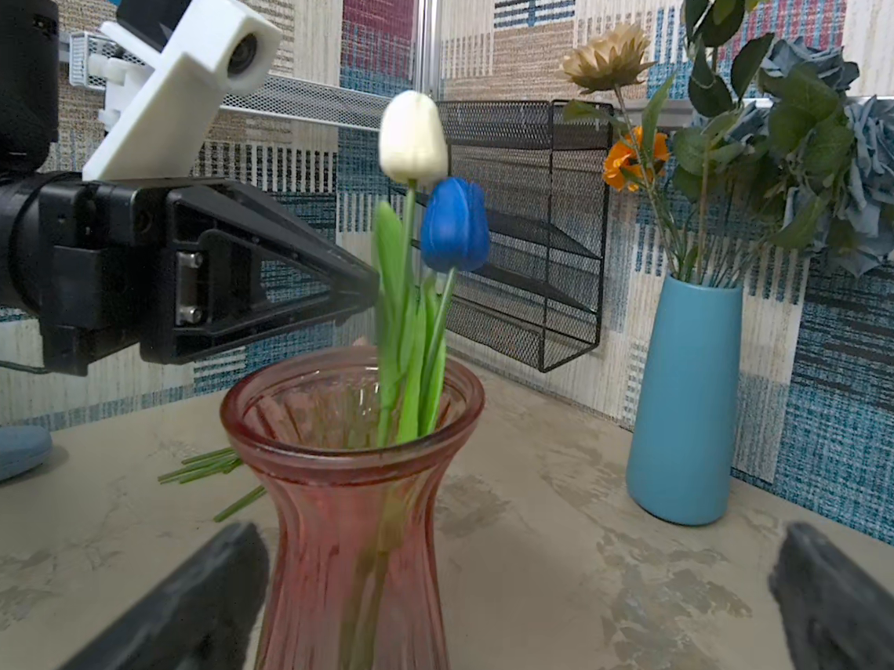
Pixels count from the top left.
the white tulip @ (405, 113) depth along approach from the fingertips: 16 cm
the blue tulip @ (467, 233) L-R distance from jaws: Left by 2 cm
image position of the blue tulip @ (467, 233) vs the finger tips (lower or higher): Higher
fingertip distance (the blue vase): 43 cm
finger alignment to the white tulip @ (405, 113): Left by 4 cm, then up by 4 cm
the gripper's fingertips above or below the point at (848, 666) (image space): Above
